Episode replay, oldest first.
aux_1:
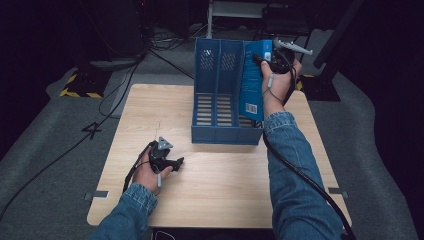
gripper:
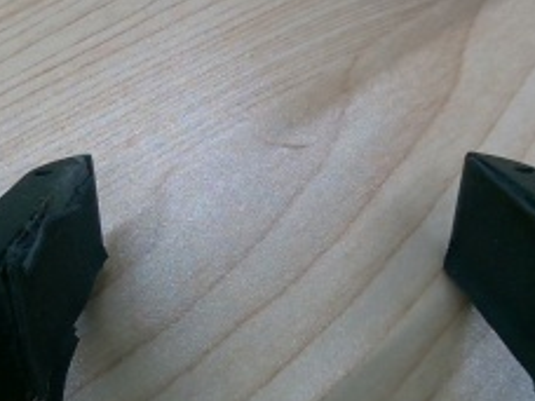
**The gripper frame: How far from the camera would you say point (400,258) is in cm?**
10.7

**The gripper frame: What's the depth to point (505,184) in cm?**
8.1

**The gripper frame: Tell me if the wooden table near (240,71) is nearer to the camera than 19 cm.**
Yep

